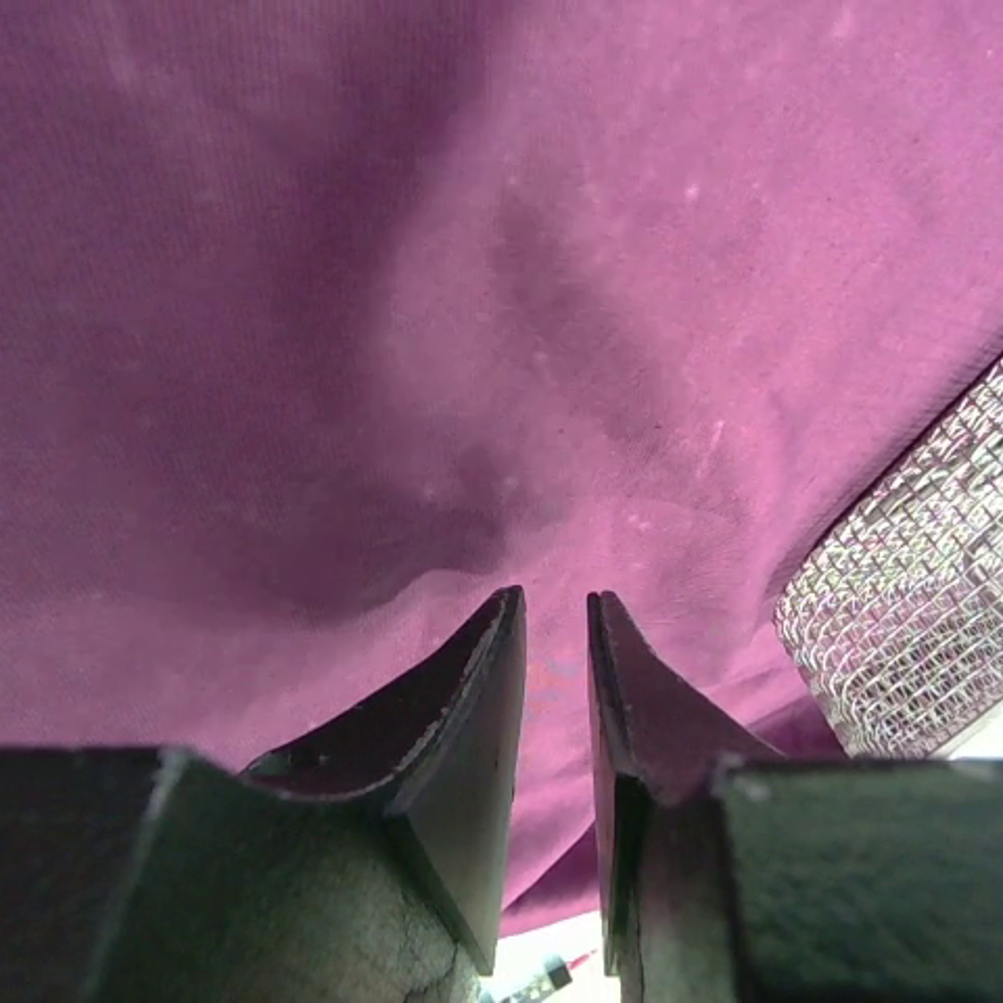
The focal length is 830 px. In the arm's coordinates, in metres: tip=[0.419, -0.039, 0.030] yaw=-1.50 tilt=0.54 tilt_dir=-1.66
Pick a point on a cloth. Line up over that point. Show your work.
Cloth: pixel (352, 314)
Spot straight below the gripper: (521, 544)
Error right in the picture ≈ -0.019 m
Error up in the picture ≈ 0.070 m
Picture right, in the arm's axes = (cos(yaw), sin(yaw)) = (cos(-1.50), sin(-1.50)) = (0.071, -0.997)
Picture up, in the arm's axes = (-sin(yaw), cos(yaw)) = (0.997, 0.071)
Move = error right · picture right + error up · picture up = -0.019 · (0.071, -0.997) + 0.070 · (0.997, 0.071) = (0.068, 0.024) m
New position = tip + move = (0.419, -0.039) + (0.068, 0.024) = (0.487, -0.015) m
Distance to move = √(0.068² + 0.024²) = 0.072 m
Lined up already (within 0.02 m)? 0.072 ≥ 0.02, so no
